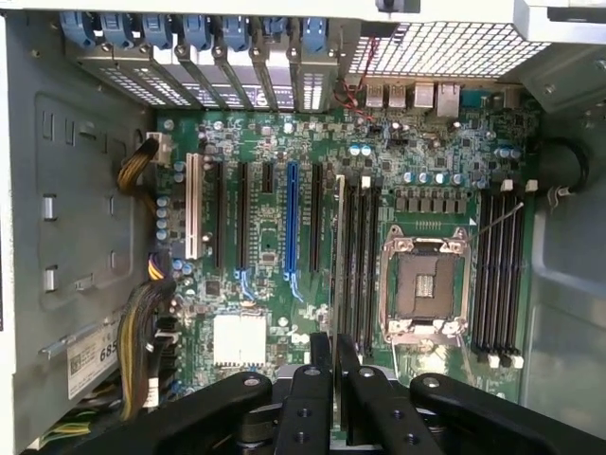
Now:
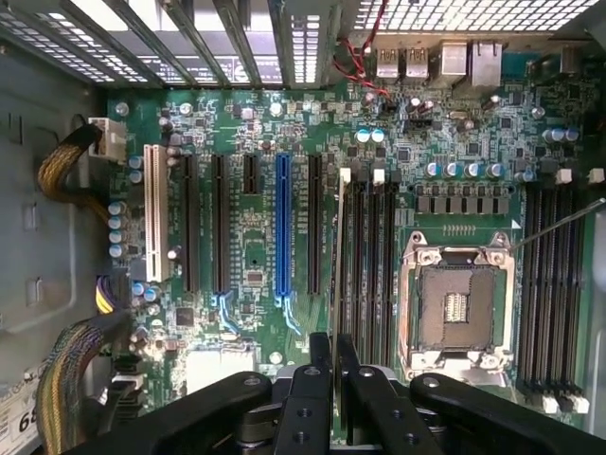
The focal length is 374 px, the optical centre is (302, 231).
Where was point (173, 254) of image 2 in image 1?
[206, 238]
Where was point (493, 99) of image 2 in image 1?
[456, 124]
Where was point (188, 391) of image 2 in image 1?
[214, 346]
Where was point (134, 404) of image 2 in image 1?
[172, 355]
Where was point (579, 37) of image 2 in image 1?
[516, 82]
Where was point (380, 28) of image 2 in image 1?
[369, 71]
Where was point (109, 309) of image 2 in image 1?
[159, 277]
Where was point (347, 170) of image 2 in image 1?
[342, 176]
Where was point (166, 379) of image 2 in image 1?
[196, 337]
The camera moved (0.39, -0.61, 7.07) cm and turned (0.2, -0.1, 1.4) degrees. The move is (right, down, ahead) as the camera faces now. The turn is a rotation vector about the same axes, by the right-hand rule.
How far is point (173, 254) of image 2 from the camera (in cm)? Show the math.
Match in image 1: (206, 238)
Lens distortion: small
Corrected for the turn = (206, 238) rotated by (-0.2, 0.1, -1.4) degrees = (207, 242)
Disparity in x = 207 − 173 = 34 px
Pixels from centre = 207 − 302 = -95 px
Depth = (focal length × move right − pixels from centre × move ahead) / disparity = (374 × 0.39 − (-95) × 7.07) / 34 = (145.86 − (-671.65)) / 34 = 817.51 / 34 = 24.0 cm
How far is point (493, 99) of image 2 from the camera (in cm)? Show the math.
Match in image 1: (456, 124)
Lens distortion: small
Corrected for the turn = (456, 124) rotated by (-0.2, 0.1, -1.4) degrees = (454, 122)
Disparity in x = 454 − 493 = -39 px
Pixels from centre = 454 − 302 = 152 px
Depth = (focal length × move right − pixels from centre × move ahead) / disparity = (374 × 0.39 − 152 × 7.07) / (-39) = (145.86 − 1074.64) / (-39) = -928.78 / (-39) = 23.8 cm
